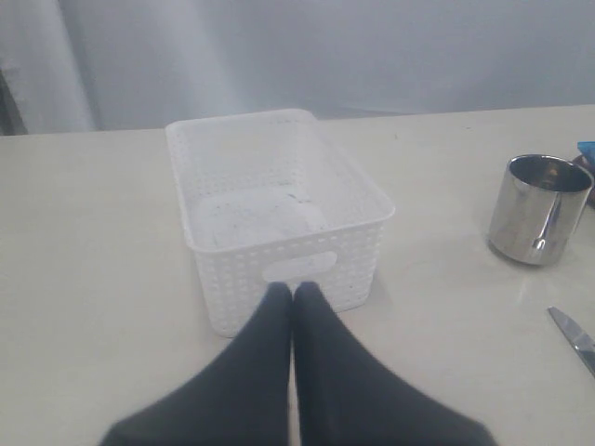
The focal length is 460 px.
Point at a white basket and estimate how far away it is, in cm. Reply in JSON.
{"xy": [278, 210], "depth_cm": 48.2}
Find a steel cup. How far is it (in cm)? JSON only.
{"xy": [539, 210], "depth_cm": 37.2}
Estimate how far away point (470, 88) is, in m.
0.912
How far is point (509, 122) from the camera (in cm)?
68.2
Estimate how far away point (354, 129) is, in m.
0.663
